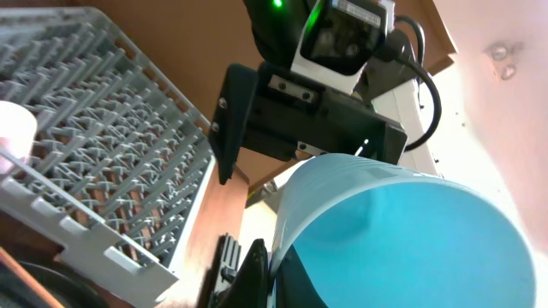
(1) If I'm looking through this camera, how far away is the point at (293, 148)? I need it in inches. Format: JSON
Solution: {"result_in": 9.0}
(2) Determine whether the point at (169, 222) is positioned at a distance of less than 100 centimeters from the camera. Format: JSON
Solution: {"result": true}
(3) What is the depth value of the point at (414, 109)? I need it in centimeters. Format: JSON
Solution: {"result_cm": 28.9}
